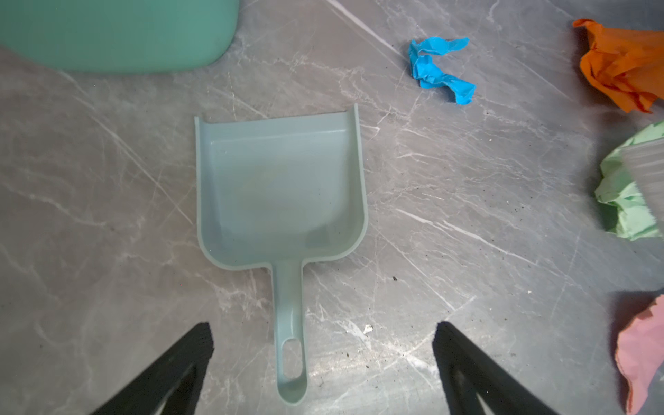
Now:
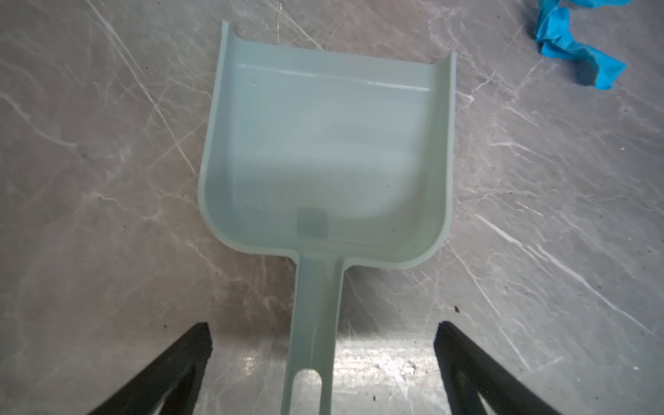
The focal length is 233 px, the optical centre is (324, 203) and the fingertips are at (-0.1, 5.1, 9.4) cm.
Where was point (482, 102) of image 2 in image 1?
[386, 130]
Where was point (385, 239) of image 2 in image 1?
[334, 240]
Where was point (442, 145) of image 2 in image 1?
[358, 169]
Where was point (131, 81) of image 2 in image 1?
[137, 170]
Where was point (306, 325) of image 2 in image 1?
[284, 310]
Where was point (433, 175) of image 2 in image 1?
[355, 188]
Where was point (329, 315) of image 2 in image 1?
[298, 300]
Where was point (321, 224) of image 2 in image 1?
[286, 239]
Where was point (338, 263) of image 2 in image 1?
[299, 263]
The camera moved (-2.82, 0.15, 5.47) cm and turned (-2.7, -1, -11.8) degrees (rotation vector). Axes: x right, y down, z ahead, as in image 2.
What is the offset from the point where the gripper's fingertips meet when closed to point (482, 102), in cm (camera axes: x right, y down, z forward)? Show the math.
In image 1: (386, 130)
Lens distortion: small
Corrected for the turn = (386, 130) rotated by (2.7, 1, 11.8) degrees = (406, 132)
Disparity in x = 406 - 482 = -76 px
Pixels from centre = 406 - 324 = 82 px
Depth = (focal length * move right - pixels from centre * move ahead) / disparity = (233 * (-2.82) - 82 * 5.47) / (-76) = (-657.06 - 448.54) / (-76) = -1105.6 / (-76) = 14.5 cm
Right of the camera: about 9.9 cm
Down from the camera: about -5.9 cm
Offset = (right, down, depth) - fingertips = (9.9, -5.9, 14.5) - (-0.1, 5.1, 9.4) = (10.0, -11.0, 5.1) cm
Is that point where the fingertips would close? no
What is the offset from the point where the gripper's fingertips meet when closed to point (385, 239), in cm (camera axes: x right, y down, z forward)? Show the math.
In image 1: (334, 240)
Lens distortion: small
Corrected for the turn = (334, 240) rotated by (2.7, 1, 11.8) degrees = (331, 231)
Disparity in x = 331 - 385 = -54 px
Pixels from centre = 331 - 324 = 7 px
Depth = (focal length * move right - pixels from centre * move ahead) / disparity = (233 * (-2.82) - 7 * 5.47) / (-54) = (-657.06 - 38.29) / (-54) = -695.35 / (-54) = 12.9 cm
Right of the camera = (x - centre x) * depth / focal length = (385 - 324) * 12.9 / 233 = 3.4 cm
Down from the camera = (y - centre y) * depth / focal length = (239 - 203) * 12.9 / 233 = 2.0 cm
Offset = (right, down, depth) - fingertips = (3.4, 2.0, 12.9) - (-0.1, 5.1, 9.4) = (3.5, -3.1, 3.5) cm
Is that point where the fingertips would close? no
